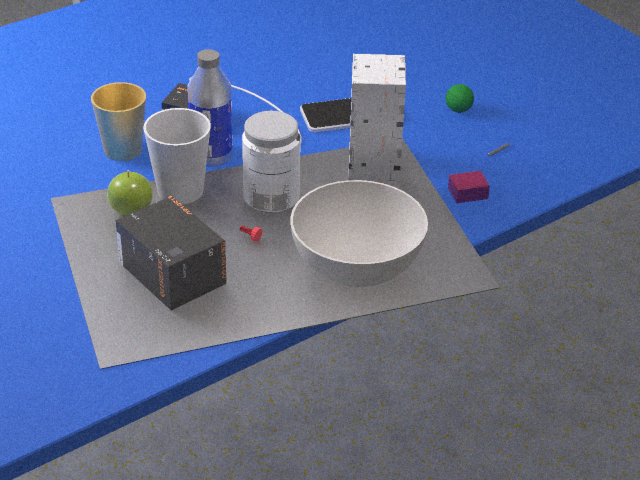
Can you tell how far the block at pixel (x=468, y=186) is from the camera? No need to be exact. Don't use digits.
One hundred ninety-two centimetres.
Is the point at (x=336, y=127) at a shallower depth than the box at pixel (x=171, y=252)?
No.
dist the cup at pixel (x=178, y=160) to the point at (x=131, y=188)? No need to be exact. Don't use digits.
Seven centimetres.
